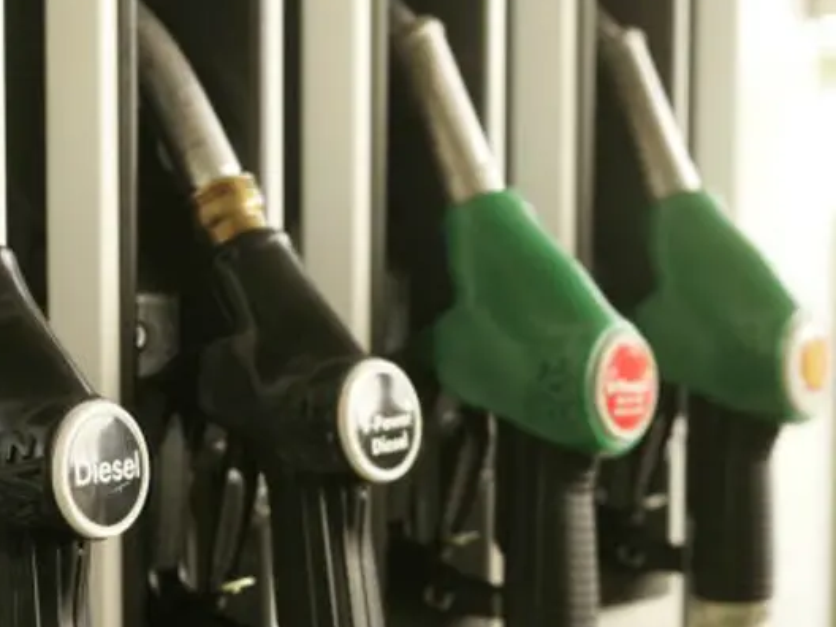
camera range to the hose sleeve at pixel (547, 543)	1.6m.
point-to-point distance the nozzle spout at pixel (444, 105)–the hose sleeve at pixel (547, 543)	0.2m.
